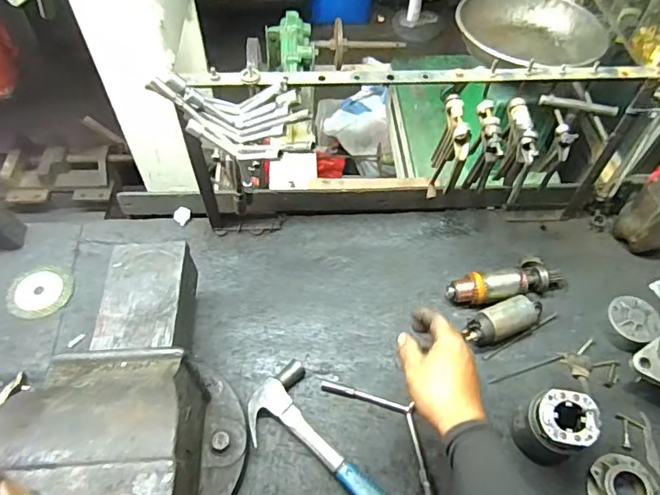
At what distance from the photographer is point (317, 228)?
3.024 ft

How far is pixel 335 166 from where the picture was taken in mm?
1620

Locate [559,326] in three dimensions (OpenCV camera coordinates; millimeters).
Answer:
(372, 127, 807)

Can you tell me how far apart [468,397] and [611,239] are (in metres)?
0.558

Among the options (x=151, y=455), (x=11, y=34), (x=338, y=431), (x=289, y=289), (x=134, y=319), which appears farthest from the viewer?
(x=11, y=34)

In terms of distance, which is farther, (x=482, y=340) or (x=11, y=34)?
(x=11, y=34)

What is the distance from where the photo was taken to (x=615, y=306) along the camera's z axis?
78.7 cm

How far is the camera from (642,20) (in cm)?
95.5

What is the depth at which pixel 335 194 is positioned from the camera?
0.900 m

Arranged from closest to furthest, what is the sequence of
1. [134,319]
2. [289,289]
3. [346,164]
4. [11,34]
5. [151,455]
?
[151,455] < [134,319] < [289,289] < [11,34] < [346,164]

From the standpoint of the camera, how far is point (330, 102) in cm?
192.3

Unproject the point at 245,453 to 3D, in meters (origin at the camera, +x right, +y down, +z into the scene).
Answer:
(-0.112, 0.274, 0.673)

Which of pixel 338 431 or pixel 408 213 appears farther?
pixel 408 213

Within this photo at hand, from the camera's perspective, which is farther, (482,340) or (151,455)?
(482,340)

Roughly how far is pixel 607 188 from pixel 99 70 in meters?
0.855

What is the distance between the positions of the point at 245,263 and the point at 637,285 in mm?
680

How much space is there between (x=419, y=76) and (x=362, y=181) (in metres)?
0.415

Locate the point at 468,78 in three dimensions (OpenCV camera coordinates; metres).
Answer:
(0.181, -0.221, 0.652)

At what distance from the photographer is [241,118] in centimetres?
64.2

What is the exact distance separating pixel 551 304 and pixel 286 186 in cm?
56.0

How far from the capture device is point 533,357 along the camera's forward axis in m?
0.774

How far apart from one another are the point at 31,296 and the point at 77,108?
0.835 m

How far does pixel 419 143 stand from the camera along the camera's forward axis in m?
1.135
